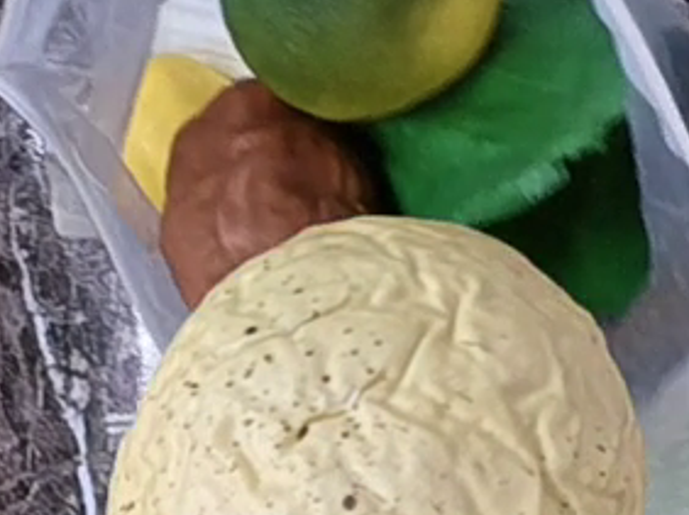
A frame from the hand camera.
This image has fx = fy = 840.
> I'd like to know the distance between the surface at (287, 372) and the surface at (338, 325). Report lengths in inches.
0.3 in
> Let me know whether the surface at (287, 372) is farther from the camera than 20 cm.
nope
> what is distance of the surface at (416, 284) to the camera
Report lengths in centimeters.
9.3 cm
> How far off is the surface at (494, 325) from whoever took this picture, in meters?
0.089 m
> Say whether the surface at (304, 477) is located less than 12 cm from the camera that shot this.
yep
